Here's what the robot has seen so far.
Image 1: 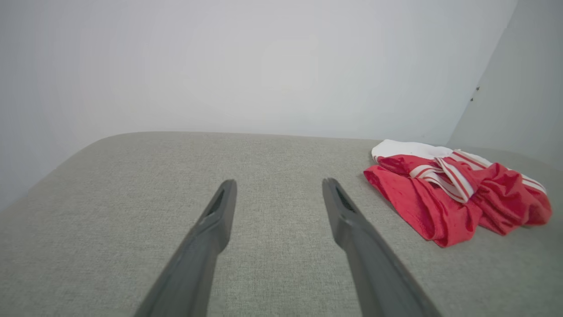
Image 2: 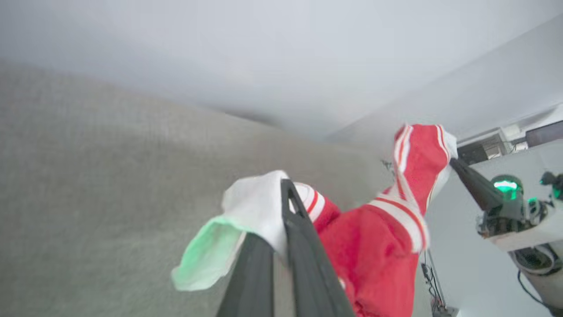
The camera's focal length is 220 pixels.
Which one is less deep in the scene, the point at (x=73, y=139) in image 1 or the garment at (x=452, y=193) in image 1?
garment at (x=452, y=193) in image 1
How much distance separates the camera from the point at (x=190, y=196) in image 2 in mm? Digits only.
225
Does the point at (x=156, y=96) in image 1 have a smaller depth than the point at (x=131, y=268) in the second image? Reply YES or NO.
NO
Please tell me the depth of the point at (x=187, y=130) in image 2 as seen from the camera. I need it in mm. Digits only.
253
